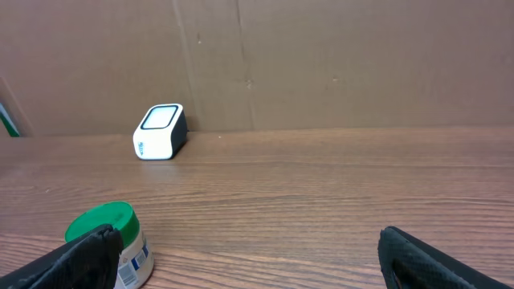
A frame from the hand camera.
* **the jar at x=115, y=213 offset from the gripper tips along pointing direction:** 15cm
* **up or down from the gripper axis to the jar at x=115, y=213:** down
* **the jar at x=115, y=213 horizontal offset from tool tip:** 15cm to the left
